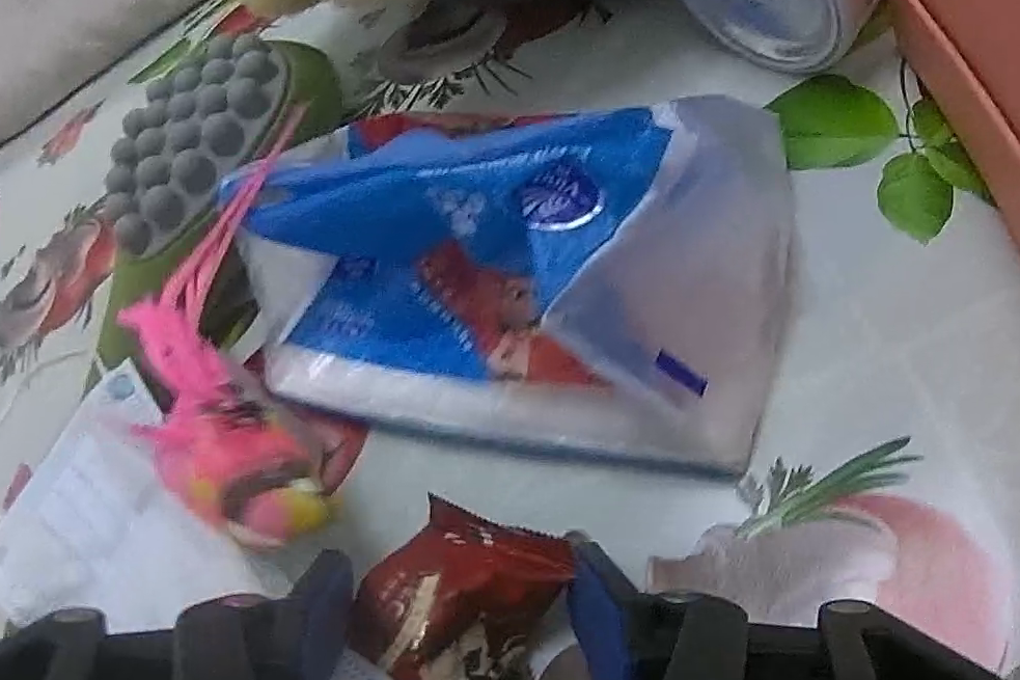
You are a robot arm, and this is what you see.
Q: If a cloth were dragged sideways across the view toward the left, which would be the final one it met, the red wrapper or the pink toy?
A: the pink toy
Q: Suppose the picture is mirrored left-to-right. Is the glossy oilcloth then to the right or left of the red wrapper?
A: left
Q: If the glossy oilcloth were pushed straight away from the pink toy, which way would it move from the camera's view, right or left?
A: right
